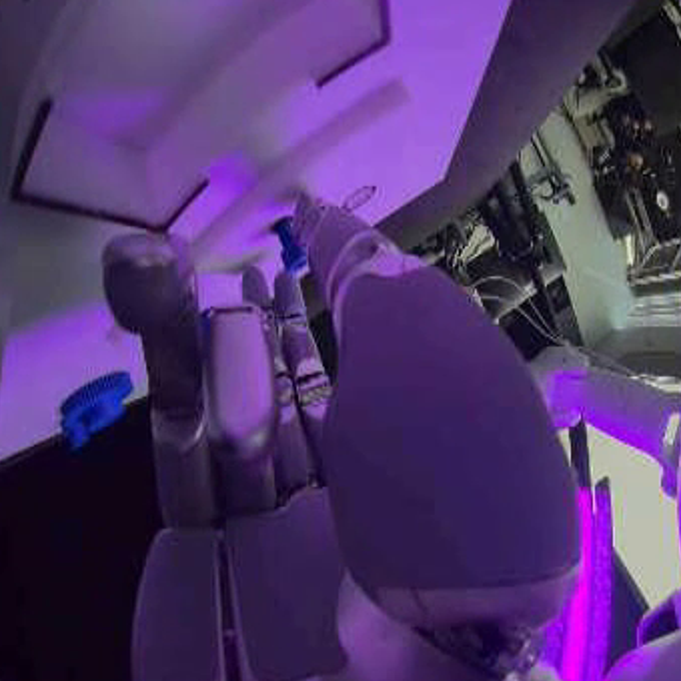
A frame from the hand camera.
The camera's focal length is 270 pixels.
The depth at point column 519, row 247 is 499 mm.
Point column 317, row 155 appears at a camera distance of 98 mm.
Between point column 271, row 261 and point column 427, row 61, the lens is nearest to point column 427, row 61.
Point column 271, row 261 lies at a distance from point column 349, row 137 of about 88 mm.
The picture puts point column 349, row 137 at a depth of 99 mm.
Along the camera's viewing axis, point column 305, row 115 is 78 mm out.
The estimated distance from point column 223, row 193 to point column 305, row 115 is 37 mm.
Straight-line distance, point column 519, row 247 to point column 317, row 155: 577 mm.
